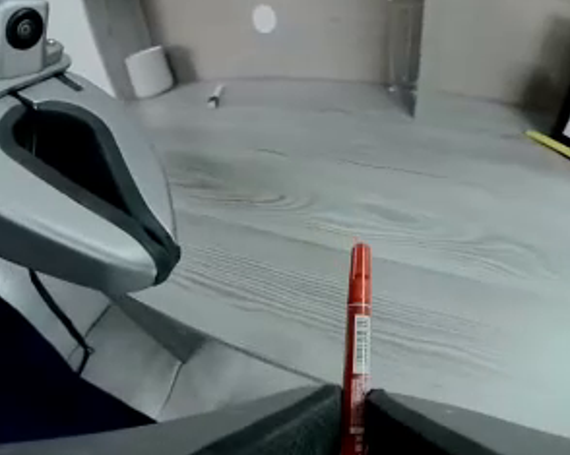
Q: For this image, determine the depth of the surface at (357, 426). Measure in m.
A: 0.101 metres
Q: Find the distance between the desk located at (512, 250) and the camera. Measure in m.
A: 0.165 metres
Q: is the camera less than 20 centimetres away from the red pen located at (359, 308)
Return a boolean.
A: true
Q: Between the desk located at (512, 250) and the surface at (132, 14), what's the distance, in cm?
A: 78.3 centimetres
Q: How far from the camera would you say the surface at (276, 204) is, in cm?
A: 25.0 centimetres
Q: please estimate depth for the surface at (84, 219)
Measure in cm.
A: 9.2 centimetres
